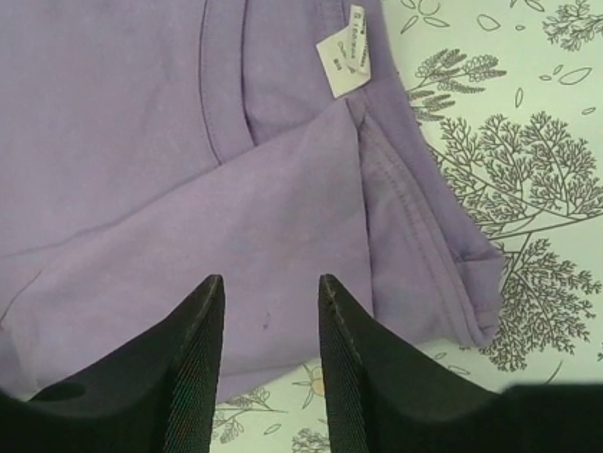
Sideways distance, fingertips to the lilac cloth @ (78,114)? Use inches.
Roughly 4 in left for the lilac cloth @ (78,114).
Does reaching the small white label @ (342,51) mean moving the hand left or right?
Going by the photo, right.
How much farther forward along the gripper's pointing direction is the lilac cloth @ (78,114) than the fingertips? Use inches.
Roughly 6 in ahead of the tips.
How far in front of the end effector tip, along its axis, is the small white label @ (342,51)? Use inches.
5 in in the pointing direction.
